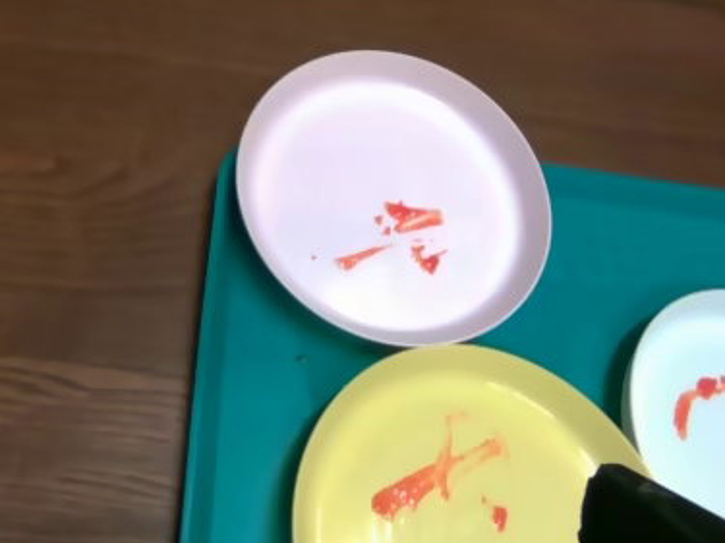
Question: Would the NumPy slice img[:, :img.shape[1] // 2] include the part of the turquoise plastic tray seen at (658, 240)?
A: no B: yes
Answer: A

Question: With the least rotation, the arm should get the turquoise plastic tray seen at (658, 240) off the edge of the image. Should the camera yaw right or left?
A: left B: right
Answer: A

